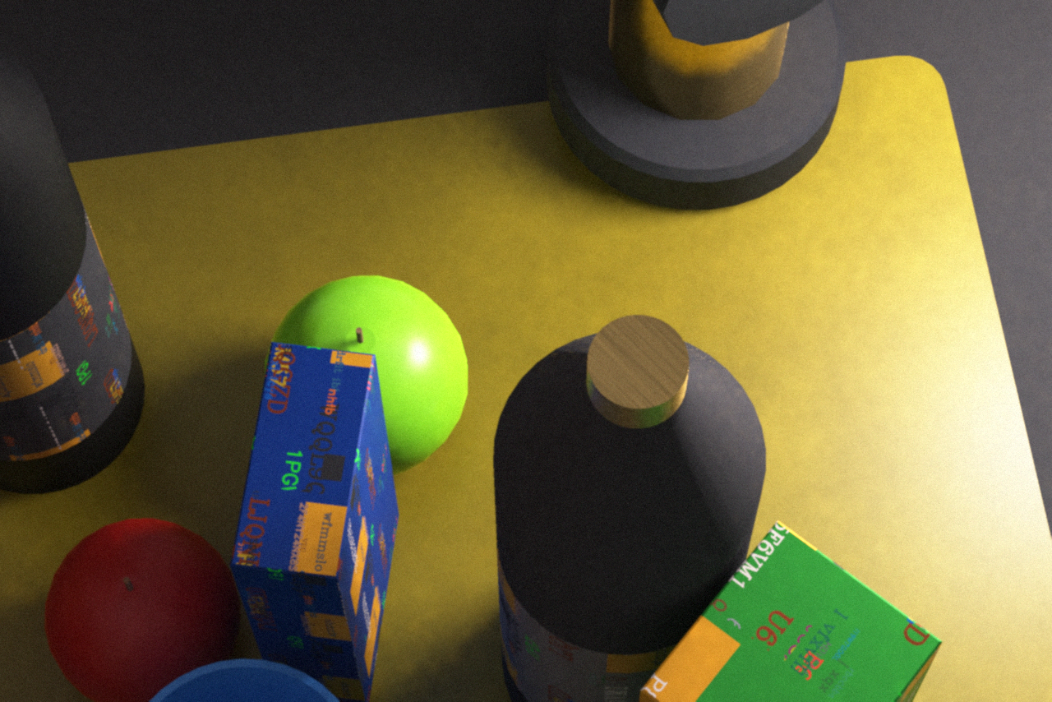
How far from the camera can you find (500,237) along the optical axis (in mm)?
1129

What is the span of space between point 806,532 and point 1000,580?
81 mm

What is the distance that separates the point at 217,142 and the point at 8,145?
0.283 meters

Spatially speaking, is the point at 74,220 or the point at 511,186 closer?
the point at 74,220

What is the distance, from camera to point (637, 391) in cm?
76.5

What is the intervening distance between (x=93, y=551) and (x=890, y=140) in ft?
1.290

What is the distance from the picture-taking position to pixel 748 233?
1129 mm

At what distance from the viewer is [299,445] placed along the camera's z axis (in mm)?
907

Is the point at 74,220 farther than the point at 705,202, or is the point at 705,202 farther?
the point at 705,202

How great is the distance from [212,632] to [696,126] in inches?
11.80

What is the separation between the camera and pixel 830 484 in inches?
42.68

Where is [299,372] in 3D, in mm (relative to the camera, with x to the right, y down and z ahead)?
(-79, 8, 918)

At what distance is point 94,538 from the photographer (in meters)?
1.015

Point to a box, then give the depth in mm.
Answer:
(318, 518), 897 mm

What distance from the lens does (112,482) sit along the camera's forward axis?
1086 millimetres

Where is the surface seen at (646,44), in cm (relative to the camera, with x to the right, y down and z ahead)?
(4.9, -12.5, 106.8)

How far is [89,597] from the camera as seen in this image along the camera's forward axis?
99.5 centimetres

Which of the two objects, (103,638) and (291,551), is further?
(103,638)
